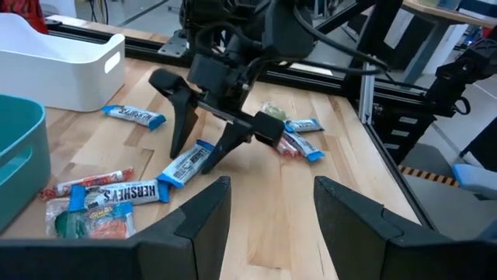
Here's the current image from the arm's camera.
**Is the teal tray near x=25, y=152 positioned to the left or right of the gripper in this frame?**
left

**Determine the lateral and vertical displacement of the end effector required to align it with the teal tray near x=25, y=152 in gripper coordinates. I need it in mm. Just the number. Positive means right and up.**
(-214, -30)

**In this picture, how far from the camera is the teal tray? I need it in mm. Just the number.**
225

